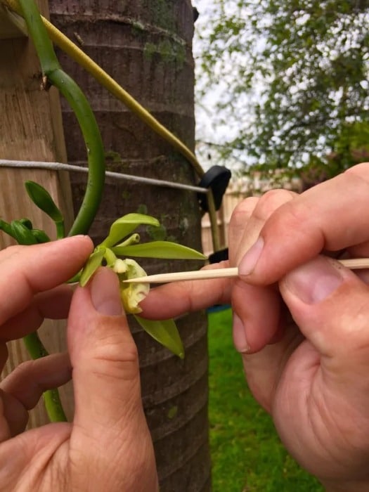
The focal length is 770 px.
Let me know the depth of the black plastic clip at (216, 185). 686 millimeters or so.
